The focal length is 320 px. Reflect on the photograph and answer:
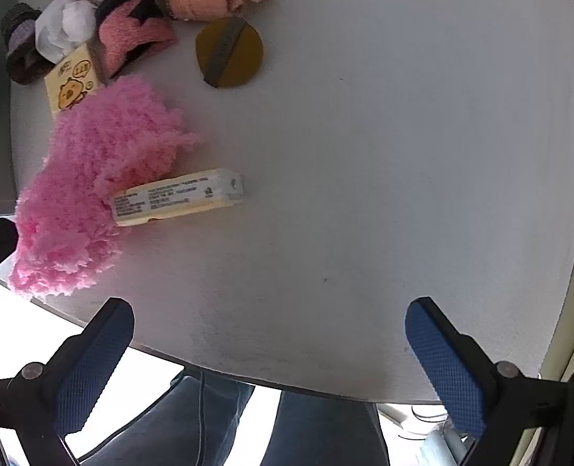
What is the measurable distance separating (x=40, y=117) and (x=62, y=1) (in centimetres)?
11.3

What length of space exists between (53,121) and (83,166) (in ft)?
0.402

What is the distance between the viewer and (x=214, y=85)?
0.697 ft

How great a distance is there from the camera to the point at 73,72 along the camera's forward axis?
0.656 ft

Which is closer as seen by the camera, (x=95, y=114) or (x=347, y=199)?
(x=95, y=114)

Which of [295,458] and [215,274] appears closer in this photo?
[215,274]

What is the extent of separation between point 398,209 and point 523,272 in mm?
134

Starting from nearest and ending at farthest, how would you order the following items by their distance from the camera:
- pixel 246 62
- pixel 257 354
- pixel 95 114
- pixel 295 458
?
pixel 95 114 < pixel 246 62 < pixel 257 354 < pixel 295 458

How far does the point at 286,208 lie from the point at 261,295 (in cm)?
6.6

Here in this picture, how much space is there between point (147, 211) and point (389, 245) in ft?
0.533

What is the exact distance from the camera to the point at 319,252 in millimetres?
228

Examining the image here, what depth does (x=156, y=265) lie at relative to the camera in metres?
0.236

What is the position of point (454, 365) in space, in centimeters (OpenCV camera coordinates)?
(4.5, 3.6, 7.5)

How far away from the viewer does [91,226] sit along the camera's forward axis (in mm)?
170

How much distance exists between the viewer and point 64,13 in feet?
0.548

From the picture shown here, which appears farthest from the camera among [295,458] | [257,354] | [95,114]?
[295,458]

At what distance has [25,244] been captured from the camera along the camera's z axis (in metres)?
0.153

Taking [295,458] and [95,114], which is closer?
[95,114]

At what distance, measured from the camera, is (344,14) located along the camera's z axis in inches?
8.04

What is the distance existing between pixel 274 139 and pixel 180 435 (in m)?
0.387

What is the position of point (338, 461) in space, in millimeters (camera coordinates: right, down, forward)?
(59, 250, 289)

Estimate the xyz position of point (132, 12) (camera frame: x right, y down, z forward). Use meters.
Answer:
(-0.111, -0.159, 0.176)

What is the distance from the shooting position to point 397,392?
9.46 inches
